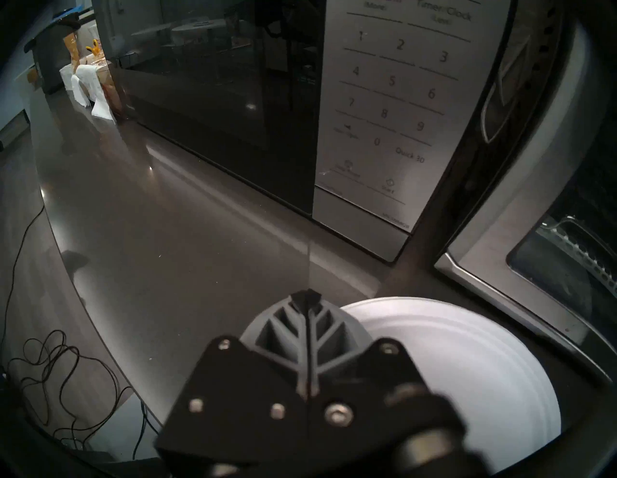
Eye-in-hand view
Checking: how far is point (137, 63) from my camera right now? -> 245 mm
Checking: how far is point (182, 88) from my camera right now? -> 224 mm
Checking: how far is point (425, 23) from my camera right now? -> 82 mm
Checking: how far is point (176, 127) from my camera right now? -> 287 mm
Checking: how far is point (238, 264) from my camera right now? -> 211 mm
Checking: how far is point (127, 255) from my camera right now? -> 214 mm
Where along the depth axis is point (282, 224), counting from the camera? -> 241 mm
